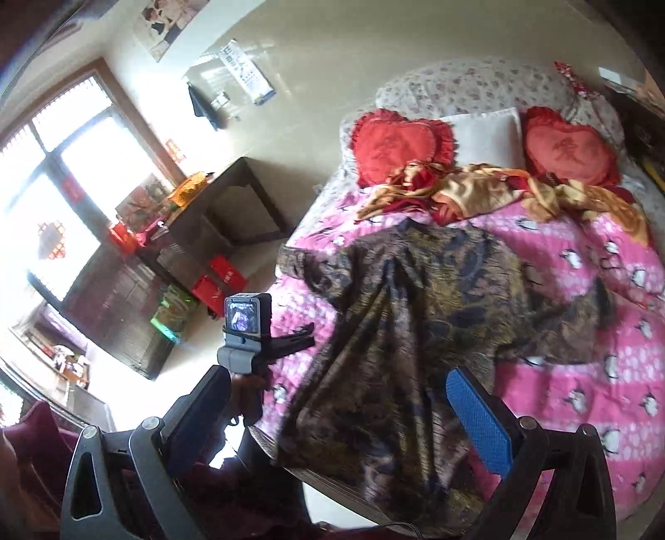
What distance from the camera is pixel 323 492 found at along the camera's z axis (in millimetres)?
342

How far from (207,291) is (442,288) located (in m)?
1.60

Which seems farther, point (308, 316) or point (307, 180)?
point (307, 180)

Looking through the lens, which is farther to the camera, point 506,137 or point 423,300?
point 506,137

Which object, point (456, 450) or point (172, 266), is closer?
point (456, 450)

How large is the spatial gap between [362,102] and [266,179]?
0.97 m

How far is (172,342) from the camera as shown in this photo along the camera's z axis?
1925mm

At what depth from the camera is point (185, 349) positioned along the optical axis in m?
1.79

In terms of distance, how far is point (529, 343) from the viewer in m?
0.31

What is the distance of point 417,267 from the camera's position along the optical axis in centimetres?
49.6

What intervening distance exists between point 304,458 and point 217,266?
1.59 metres

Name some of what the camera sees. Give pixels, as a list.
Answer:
- pink penguin blanket (582, 374)

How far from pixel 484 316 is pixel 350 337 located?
25.4 centimetres

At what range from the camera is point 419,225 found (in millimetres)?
534

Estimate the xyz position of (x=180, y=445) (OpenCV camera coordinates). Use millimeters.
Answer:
(-51, 50, 62)

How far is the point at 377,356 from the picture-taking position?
1.469 ft

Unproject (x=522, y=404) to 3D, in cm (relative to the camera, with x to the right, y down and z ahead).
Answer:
(27.7, 16.5, 27.7)

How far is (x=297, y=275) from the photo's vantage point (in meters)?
0.66
